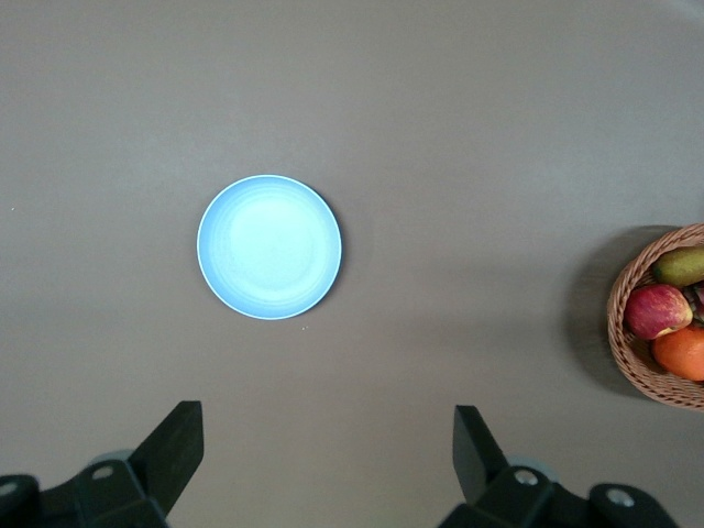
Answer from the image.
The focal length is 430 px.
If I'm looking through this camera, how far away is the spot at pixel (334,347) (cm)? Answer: roughly 62.3 cm
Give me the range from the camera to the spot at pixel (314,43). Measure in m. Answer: roughly 0.572 m
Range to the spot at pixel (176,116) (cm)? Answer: roughly 58.9 cm
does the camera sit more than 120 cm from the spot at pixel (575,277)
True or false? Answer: false
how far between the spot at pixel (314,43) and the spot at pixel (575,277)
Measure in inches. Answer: roughly 19.1 in
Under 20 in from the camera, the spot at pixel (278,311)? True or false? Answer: false
